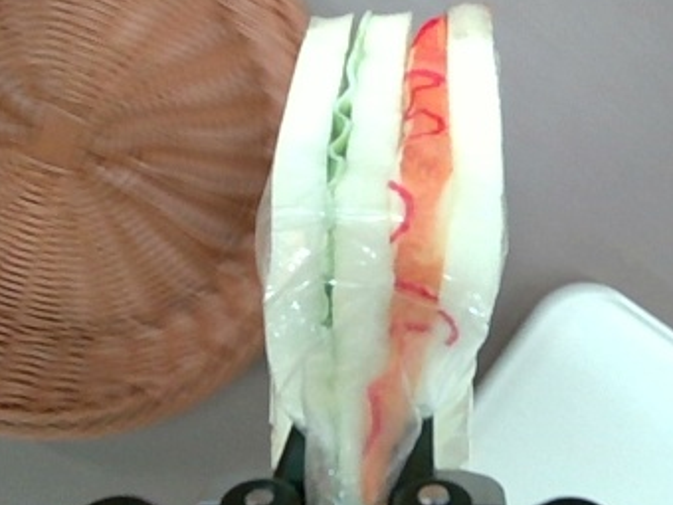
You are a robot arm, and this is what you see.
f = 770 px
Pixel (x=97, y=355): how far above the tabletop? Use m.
Its height is 0.022 meters.
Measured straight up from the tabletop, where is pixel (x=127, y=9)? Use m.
It's 0.015 meters up.
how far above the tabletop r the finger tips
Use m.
The drop is 0.261 meters.
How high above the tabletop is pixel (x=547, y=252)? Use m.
Its height is 0.000 meters.
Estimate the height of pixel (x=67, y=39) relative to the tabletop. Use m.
Its height is 0.015 meters.
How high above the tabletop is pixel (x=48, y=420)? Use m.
Its height is 0.053 meters.
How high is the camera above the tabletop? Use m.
The camera is at 0.417 meters.
